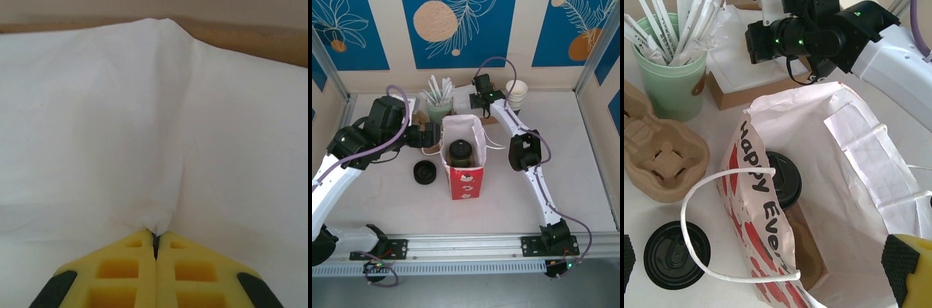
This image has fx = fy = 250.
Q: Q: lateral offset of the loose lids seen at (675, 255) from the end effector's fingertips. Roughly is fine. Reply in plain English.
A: With respect to the gripper tips, the lateral displacement of the loose lids seen at (675, 255) is 11 centimetres left.
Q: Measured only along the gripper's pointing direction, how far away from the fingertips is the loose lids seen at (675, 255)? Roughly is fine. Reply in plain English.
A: The loose lids seen at (675, 255) lies ahead of the gripper tips, along the gripper axis, by 19 centimetres.
